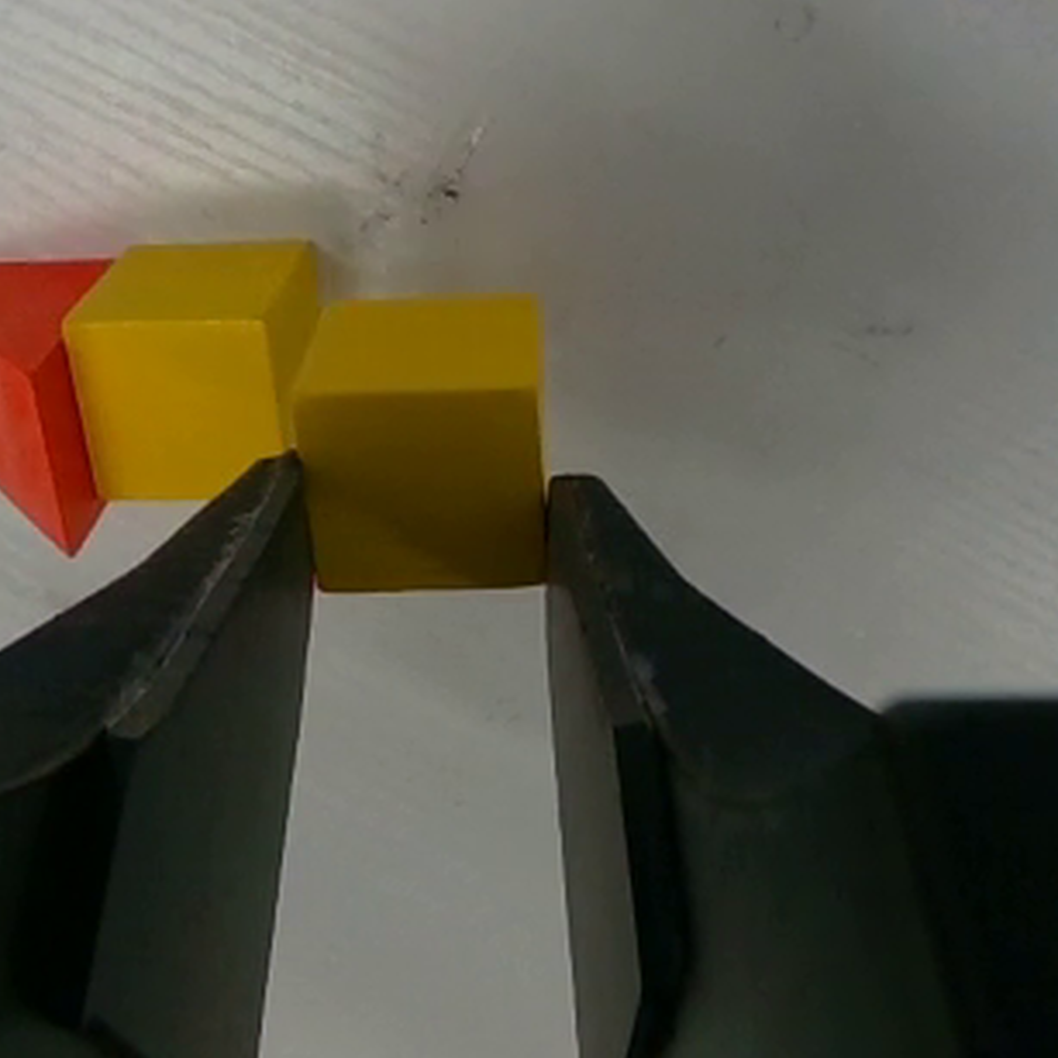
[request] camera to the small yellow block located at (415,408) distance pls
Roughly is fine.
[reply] 14 cm
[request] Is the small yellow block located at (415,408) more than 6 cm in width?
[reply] no
